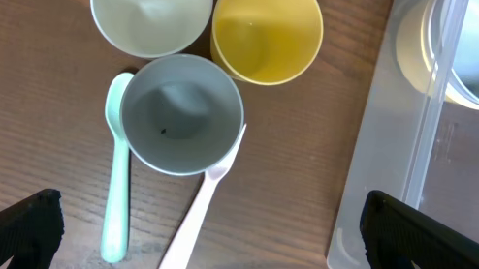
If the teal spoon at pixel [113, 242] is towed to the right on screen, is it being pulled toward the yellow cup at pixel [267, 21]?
Yes.
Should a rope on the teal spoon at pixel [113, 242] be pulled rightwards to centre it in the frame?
Yes.
